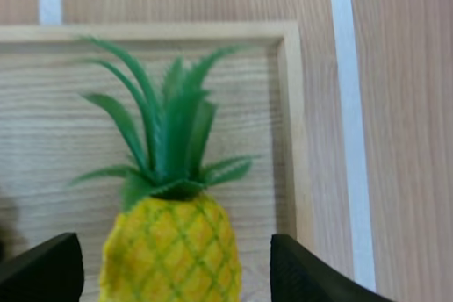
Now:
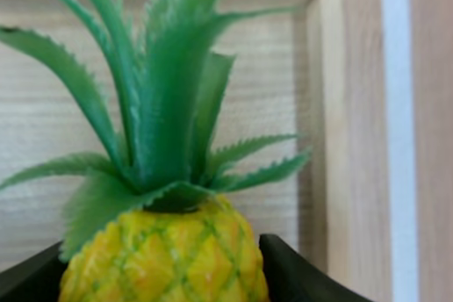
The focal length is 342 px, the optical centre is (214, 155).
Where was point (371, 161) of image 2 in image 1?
[332, 162]
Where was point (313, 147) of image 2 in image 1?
[284, 150]
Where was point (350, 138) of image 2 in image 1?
[315, 144]
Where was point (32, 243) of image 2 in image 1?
[69, 227]
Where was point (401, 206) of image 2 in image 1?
[357, 197]
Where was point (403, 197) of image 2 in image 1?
[358, 190]
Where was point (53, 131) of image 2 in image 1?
[87, 140]
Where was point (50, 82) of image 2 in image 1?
[86, 103]
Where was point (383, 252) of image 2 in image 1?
[344, 234]
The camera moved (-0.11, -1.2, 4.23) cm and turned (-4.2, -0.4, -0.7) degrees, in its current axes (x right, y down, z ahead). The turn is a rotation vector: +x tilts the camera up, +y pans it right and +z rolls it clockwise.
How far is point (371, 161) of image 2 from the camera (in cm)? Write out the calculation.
Same point in image 1: (332, 162)
Lens distortion: small
Without the rotation = (332, 162) rotated by (4.2, 0.4, 0.7) degrees = (335, 138)
Disparity in x = 335 − 371 = -36 px
Pixels from centre = 335 − 214 = 121 px
Depth = (focal length × move right − pixels from centre × move ahead) ÷ disparity = (342 × (-0.11) − 121 × 4.23) ÷ (-36) = (-37.62 − 511.83) ÷ (-36) = -549.45 ÷ (-36) = 15.3 cm
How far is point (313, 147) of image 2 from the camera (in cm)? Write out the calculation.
Same point in image 1: (284, 150)
Lens distortion: small
Without the rotation = (284, 150) rotated by (4.2, 0.4, 0.7) degrees = (287, 126)
Disparity in x = 287 − 313 = -26 px
Pixels from centre = 287 − 214 = 73 px
Depth = (focal length × move right − pixels from centre × move ahead) ÷ disparity = (342 × (-0.11) − 73 × 4.23) ÷ (-26) = (-37.62 − 308.79) ÷ (-26) = -346.41 ÷ (-26) = 13.3 cm
